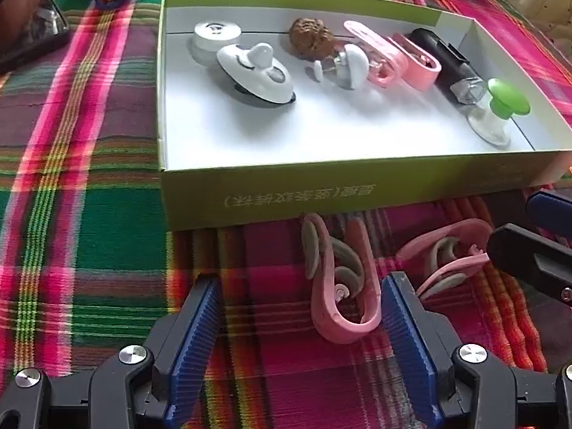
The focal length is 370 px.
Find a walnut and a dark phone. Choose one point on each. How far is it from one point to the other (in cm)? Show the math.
Walnut: pixel (312, 40), depth ≈ 20.8 cm
Dark phone: pixel (13, 21), depth ≈ 18.4 cm
Difference in the image plane ≈ 20.9 cm
Depth difference = 20.8 - 18.4 = 2.4 cm
Total distance = √(difference in the image plane² + depth difference²) = √(20.9² + 2.4²) = 21.0 cm
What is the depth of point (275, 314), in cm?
12.9
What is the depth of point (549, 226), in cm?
15.1
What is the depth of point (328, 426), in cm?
10.7
